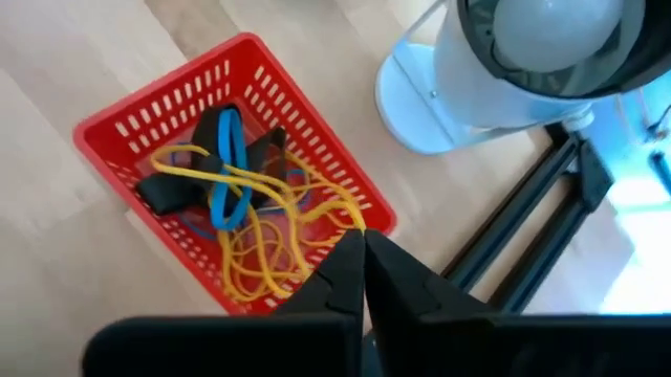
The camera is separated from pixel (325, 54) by 28.8 cm.
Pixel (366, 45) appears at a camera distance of 30.6 cm.
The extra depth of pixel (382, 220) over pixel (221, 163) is 3.7 cm.
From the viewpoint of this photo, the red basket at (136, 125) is 18.9 cm away.
